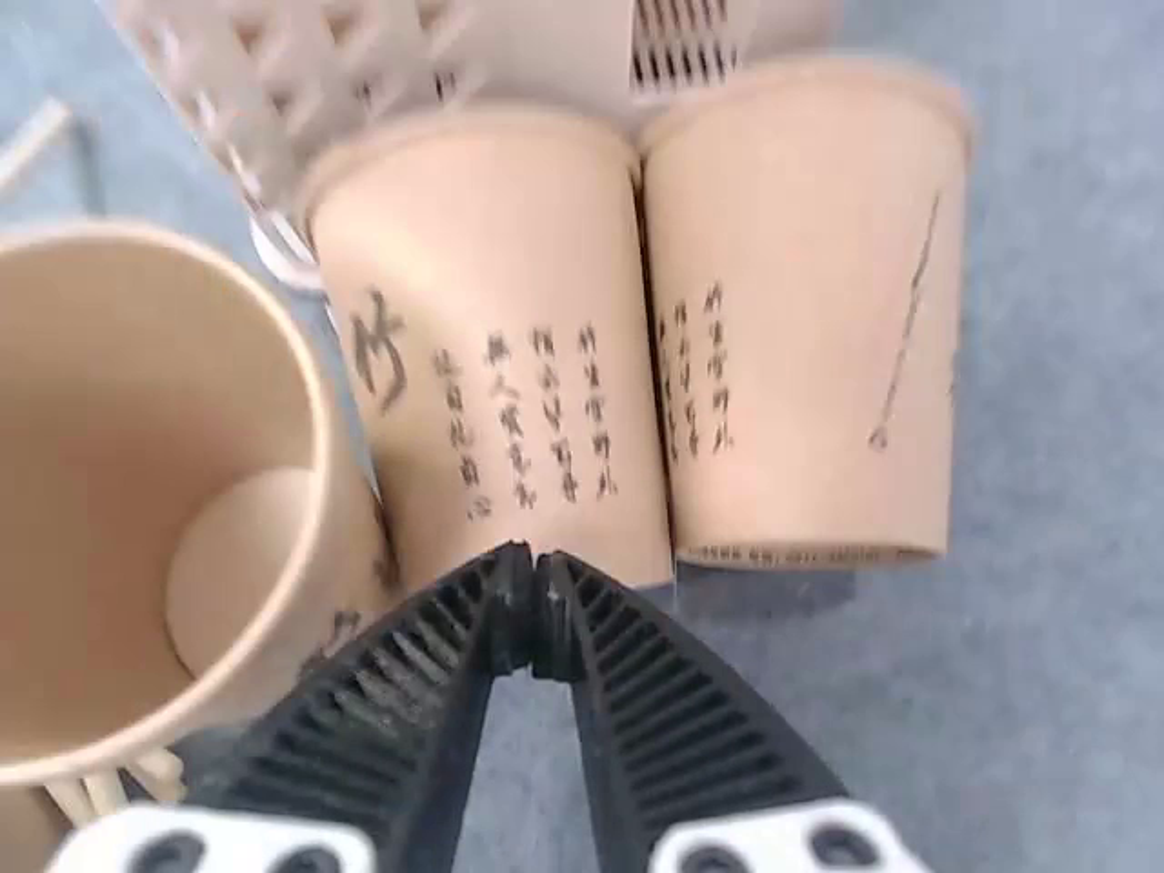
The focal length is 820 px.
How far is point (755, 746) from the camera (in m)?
0.089
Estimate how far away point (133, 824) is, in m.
0.073
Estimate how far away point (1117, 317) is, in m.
0.212
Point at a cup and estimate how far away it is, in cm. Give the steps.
Location: (806, 190)
Edges: (653, 311), (957, 311)
Size in the image = 957 - 653 = 304 px
True size ≈ 5.6 cm
Depth = focal length * true size / size in the image = 820 * 5.6 / 304 = 15.1 cm
